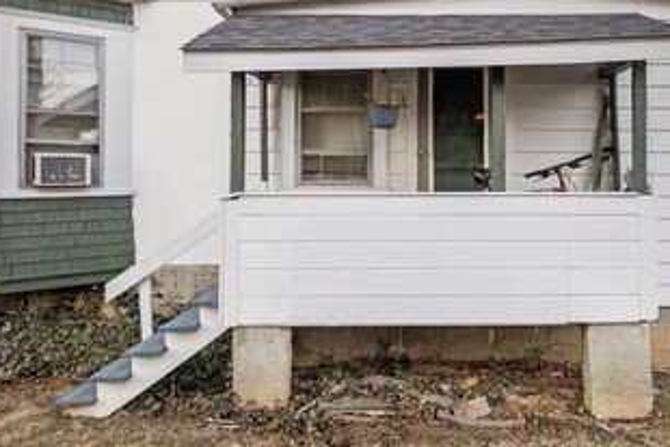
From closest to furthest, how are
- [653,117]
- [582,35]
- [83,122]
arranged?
[582,35], [653,117], [83,122]

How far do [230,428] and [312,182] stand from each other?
7.99ft

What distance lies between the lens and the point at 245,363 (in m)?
5.17

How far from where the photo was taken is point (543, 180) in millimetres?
6005

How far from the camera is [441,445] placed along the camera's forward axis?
182 inches

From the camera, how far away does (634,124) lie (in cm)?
482

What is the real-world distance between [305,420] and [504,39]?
9.81ft

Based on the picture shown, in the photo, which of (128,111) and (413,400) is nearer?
(413,400)

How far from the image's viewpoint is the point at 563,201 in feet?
15.6

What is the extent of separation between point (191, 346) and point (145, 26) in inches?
145

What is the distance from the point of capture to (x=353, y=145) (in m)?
6.52

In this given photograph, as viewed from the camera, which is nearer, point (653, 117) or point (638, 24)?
point (638, 24)

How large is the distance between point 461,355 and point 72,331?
11.7 ft

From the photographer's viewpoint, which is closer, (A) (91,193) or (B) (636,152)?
(B) (636,152)

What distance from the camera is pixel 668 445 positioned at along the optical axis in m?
4.50

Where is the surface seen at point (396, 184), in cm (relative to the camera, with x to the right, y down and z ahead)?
(57, -37, 634)

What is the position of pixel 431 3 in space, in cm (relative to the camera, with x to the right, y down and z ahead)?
(84, -191, 583)

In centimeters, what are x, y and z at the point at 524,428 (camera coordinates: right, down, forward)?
(130, 139, 486)

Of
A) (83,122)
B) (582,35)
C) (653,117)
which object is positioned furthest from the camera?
(83,122)

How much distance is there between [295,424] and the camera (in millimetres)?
4944

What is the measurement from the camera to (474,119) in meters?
6.33

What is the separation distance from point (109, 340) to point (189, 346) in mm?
1632

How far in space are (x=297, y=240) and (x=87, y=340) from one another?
8.82ft
